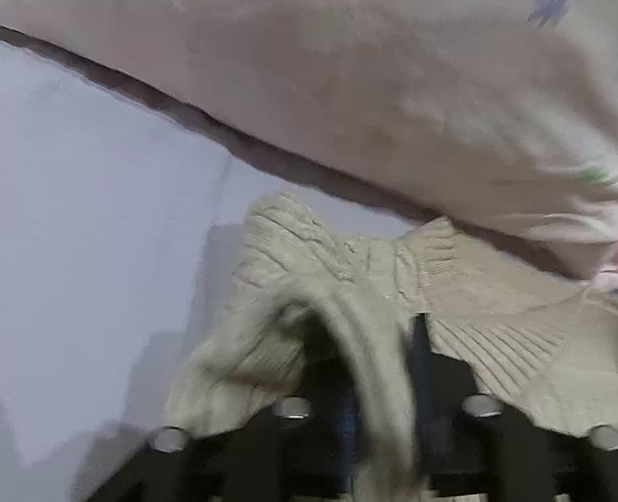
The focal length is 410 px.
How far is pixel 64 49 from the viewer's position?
156mm

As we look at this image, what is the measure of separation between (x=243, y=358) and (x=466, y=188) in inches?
5.85

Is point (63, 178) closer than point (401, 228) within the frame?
Yes

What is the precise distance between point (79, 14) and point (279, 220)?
5.02 inches

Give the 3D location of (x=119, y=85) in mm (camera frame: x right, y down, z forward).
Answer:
(-94, -76, 172)

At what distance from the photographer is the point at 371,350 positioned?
0.096 meters

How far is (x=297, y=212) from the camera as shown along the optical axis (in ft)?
0.502

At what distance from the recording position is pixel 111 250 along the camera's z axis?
0.459ft

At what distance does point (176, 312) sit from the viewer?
142 mm

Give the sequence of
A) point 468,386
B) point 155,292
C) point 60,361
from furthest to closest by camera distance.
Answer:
point 155,292 → point 60,361 → point 468,386

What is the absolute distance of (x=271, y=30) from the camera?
0.456 ft

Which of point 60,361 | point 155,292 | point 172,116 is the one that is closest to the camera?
point 60,361

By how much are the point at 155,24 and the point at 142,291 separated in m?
0.101

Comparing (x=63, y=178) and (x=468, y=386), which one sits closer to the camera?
(x=468, y=386)

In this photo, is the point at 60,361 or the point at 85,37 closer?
the point at 60,361

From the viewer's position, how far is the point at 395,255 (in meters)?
0.177

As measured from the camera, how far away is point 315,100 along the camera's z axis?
0.538 feet

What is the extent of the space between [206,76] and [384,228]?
0.380ft

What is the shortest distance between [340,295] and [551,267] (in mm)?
223

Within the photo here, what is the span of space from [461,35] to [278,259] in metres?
0.110

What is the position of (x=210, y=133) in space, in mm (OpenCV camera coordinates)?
(-48, -53, 184)

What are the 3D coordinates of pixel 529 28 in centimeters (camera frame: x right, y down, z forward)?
(8.5, -9.0, 13.0)

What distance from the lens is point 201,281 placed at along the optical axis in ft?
0.497
